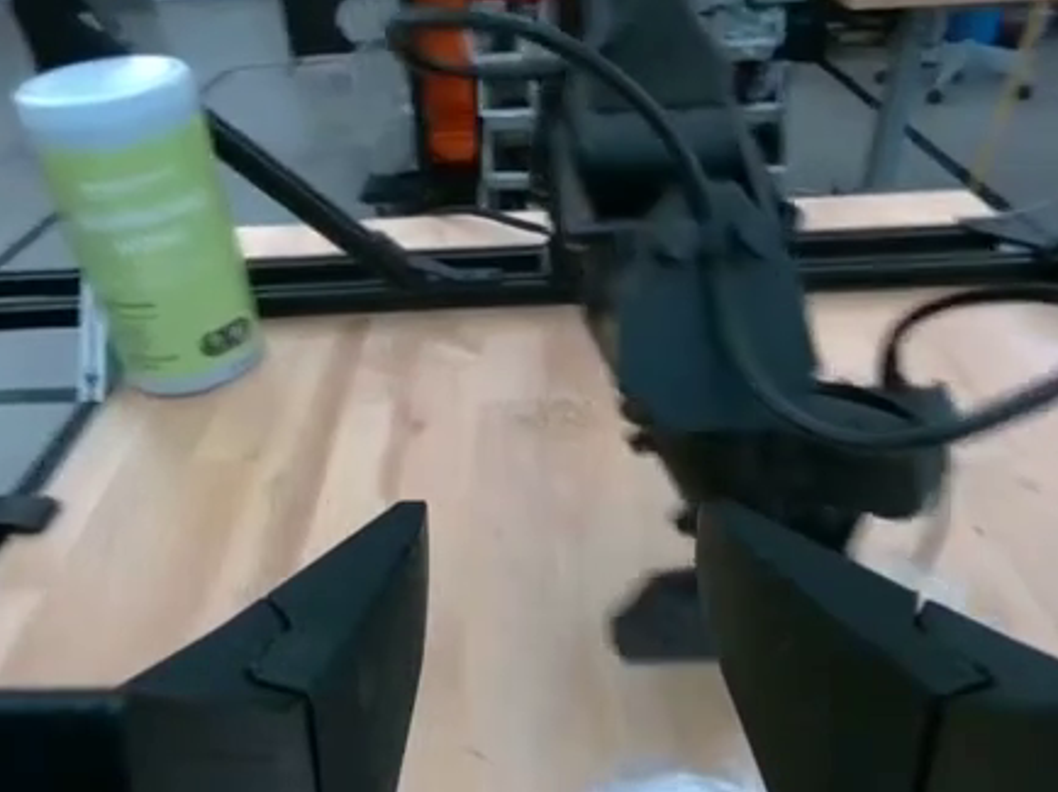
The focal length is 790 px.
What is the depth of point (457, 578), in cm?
41.4
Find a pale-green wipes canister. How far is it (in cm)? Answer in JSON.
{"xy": [106, 110], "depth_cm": 45.2}
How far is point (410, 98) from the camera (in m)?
2.561
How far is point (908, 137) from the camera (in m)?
2.961
